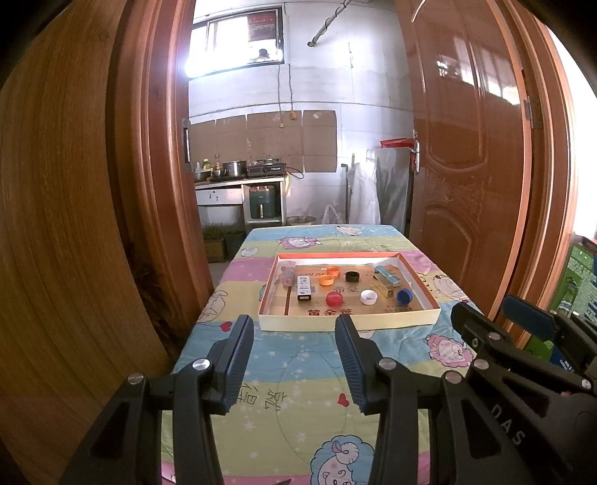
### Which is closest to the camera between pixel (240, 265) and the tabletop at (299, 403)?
The tabletop at (299, 403).

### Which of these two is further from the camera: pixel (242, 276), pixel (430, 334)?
Pixel (242, 276).

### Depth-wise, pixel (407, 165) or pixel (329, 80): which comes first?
Pixel (407, 165).

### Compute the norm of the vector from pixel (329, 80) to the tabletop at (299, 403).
Approximately 255.7 centimetres.

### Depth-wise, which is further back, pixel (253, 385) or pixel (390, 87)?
Pixel (390, 87).

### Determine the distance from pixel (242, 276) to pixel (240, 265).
Approximately 5.6 centimetres.

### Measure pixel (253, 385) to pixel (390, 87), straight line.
Approximately 273.0 centimetres.

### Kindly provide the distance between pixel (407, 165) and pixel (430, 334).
Approximately 135.0 centimetres.

